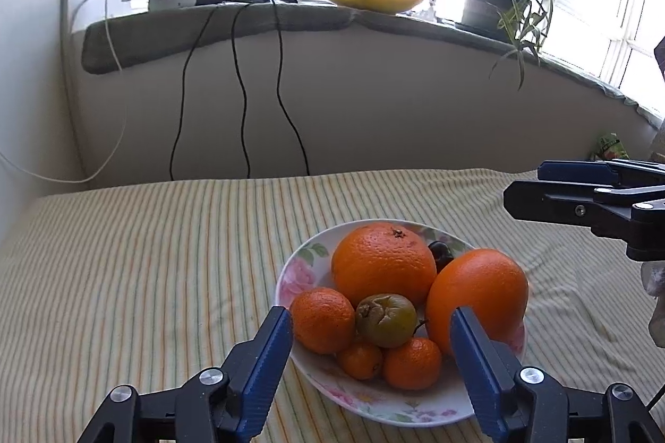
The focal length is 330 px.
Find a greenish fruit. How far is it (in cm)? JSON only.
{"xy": [385, 319], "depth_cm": 17.1}
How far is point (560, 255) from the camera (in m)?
0.341
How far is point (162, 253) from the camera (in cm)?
24.7
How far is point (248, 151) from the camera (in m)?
0.478
